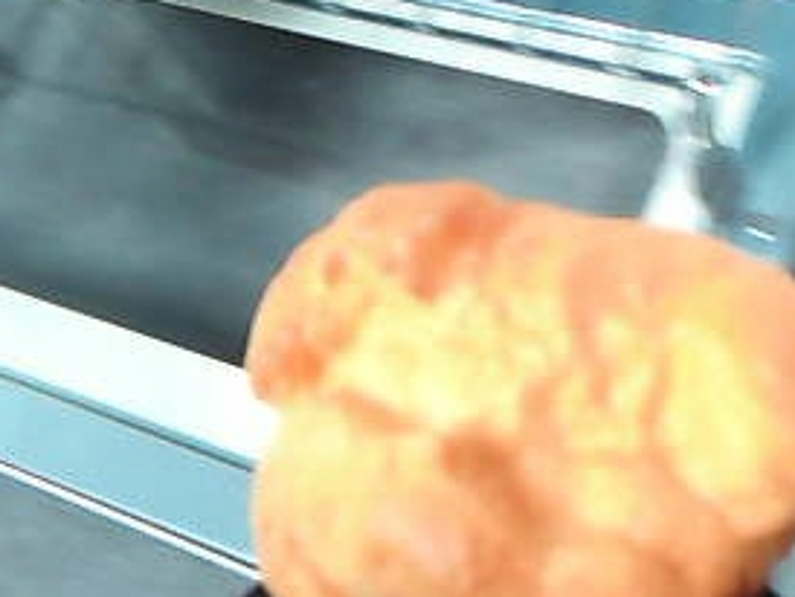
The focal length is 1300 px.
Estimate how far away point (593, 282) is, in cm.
11.1
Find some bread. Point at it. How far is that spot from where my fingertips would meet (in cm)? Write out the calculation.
Where the fingertips would meet: at (512, 593), depth ≈ 12.3 cm
Bread: at (552, 415), depth ≈ 10.6 cm
Forward = object depth - fingertip depth = 10.6 - 12.3 = -1.7 cm
Right of the fingertips ≈ 0.3 cm
Down from the fingertips ≈ -1.9 cm
Total distance = √(forward² + right² + down²) = √((-1.7)² + 0.3² + (-1.9)²) = 2.6 cm
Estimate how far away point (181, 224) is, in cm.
36.6
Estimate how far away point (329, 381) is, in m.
0.113
